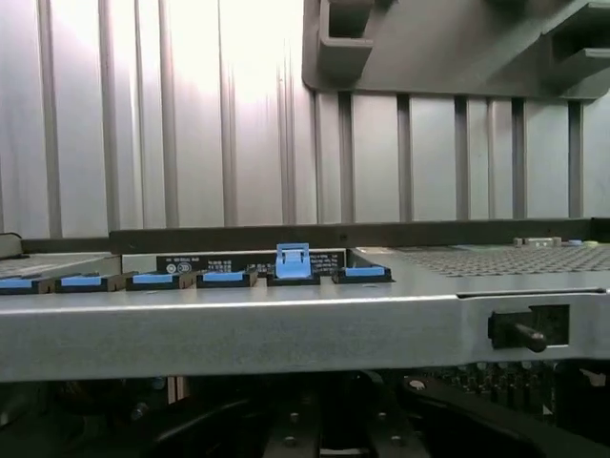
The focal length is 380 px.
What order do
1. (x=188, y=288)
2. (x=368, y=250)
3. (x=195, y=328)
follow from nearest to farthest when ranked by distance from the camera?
(x=195, y=328), (x=188, y=288), (x=368, y=250)

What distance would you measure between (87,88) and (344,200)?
185 mm

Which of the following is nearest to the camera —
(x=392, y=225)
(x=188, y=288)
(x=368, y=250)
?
(x=188, y=288)

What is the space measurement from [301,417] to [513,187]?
233mm

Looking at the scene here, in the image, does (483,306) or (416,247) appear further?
(416,247)

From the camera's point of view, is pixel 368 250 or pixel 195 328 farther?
pixel 368 250

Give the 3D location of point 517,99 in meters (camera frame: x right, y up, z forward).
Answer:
(0.146, 0.092, 0.255)

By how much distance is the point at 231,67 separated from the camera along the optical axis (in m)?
0.248

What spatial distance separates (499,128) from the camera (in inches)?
9.99

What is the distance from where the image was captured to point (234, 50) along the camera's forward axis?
248 millimetres

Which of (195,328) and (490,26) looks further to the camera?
(490,26)

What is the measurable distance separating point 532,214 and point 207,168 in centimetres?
22.2

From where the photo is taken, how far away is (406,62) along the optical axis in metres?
0.247

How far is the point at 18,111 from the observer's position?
24.3cm

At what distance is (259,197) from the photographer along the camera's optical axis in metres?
0.250

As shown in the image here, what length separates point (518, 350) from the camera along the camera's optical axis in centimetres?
8.8

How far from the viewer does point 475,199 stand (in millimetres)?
253

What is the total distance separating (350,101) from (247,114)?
0.069 m

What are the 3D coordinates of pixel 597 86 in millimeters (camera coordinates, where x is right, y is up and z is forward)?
(197, 99, 250)

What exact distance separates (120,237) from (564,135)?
0.305 metres

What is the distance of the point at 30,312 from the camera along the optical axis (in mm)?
85

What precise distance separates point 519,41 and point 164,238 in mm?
268

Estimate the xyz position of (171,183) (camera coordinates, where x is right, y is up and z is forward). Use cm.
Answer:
(-8.8, 3.3, 24.7)
